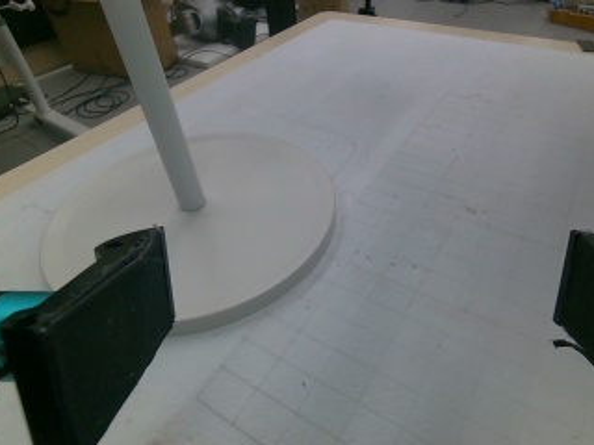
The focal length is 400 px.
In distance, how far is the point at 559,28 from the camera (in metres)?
2.499

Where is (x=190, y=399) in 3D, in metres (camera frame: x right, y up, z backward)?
(-0.053, -0.090, -0.207)

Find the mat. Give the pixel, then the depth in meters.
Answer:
(448, 241), 0.272 meters

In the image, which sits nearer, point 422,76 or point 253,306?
point 253,306

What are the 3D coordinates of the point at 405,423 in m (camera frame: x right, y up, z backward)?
(0.052, -0.096, -0.187)

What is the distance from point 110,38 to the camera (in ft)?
7.321

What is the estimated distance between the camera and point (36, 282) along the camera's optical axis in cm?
27.7

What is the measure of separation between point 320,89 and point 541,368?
1.210 ft

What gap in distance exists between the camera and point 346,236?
285 mm

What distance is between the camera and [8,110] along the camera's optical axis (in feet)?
6.784

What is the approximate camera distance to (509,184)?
313mm

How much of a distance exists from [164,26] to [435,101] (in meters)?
2.375

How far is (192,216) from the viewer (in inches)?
11.74

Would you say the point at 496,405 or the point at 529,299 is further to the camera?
the point at 529,299

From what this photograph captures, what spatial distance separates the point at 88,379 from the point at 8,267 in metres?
0.279

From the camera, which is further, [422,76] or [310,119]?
[422,76]

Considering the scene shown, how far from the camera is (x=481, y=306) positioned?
0.231 metres

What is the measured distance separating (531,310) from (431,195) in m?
0.116
